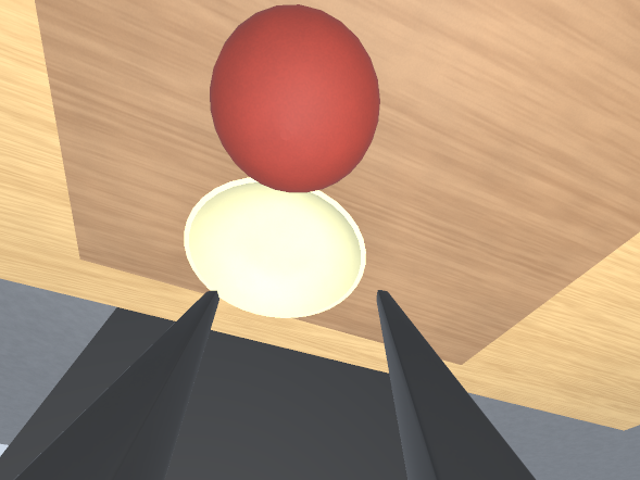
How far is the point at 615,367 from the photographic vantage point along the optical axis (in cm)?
27.5

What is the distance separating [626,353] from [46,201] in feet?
1.60

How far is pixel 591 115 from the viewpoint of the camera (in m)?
0.14

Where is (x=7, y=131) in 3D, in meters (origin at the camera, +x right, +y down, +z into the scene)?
(-0.178, -0.061, 0.160)

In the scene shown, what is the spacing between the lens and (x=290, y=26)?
8.5 centimetres

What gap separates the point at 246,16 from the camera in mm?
126

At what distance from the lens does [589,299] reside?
22.1 cm

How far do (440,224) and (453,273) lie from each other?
47mm

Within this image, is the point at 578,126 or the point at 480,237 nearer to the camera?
the point at 578,126

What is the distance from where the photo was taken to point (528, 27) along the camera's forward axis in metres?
0.12

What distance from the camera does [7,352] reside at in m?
1.86

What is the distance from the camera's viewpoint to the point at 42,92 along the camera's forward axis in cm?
14.7

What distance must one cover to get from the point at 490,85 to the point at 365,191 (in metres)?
0.08

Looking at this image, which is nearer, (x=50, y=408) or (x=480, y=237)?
(x=480, y=237)

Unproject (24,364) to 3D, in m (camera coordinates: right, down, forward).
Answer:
(-2.067, 0.870, 1.949)

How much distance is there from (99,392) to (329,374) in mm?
398

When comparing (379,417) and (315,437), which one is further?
(379,417)

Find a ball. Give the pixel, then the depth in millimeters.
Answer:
(295, 98), 85 millimeters

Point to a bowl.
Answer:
(274, 249)
